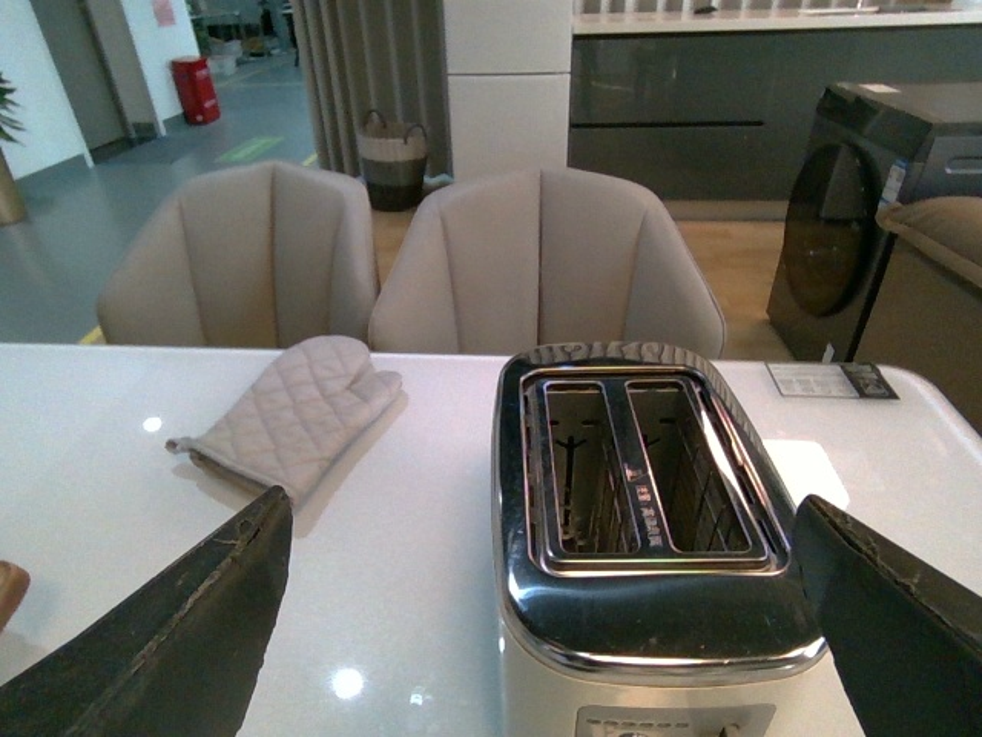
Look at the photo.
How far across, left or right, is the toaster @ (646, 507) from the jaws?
right 71 mm
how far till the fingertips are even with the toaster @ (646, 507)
162 mm
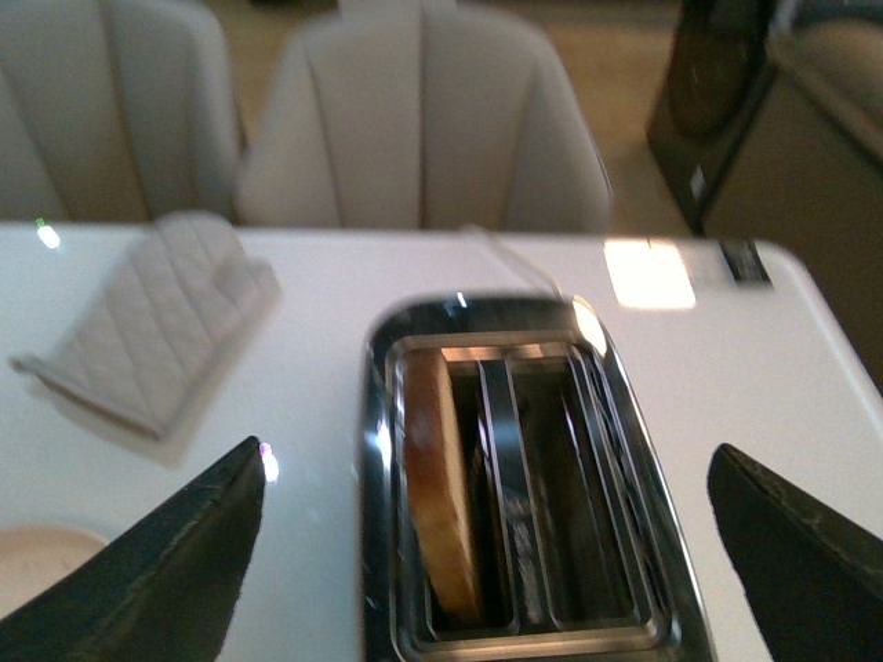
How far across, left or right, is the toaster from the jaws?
left 40 mm
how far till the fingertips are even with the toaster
139 mm
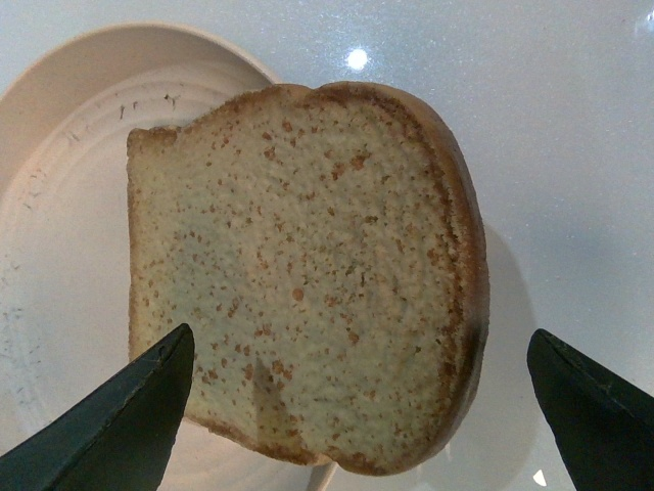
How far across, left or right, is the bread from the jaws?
left 13 mm
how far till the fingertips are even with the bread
18 mm
